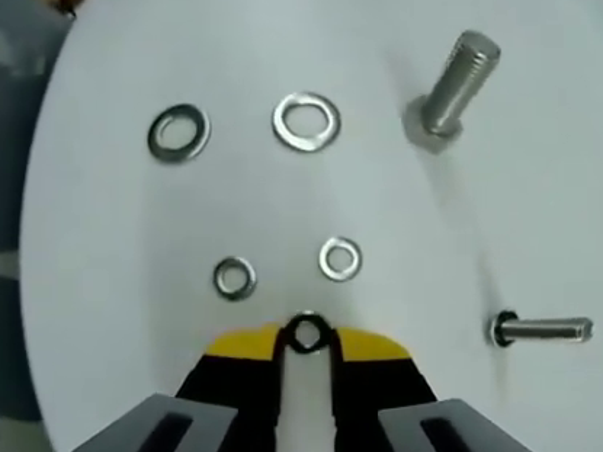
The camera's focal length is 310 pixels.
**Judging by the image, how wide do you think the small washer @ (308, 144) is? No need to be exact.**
approximately 3 cm

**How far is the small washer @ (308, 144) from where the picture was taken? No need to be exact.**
approximately 15 cm

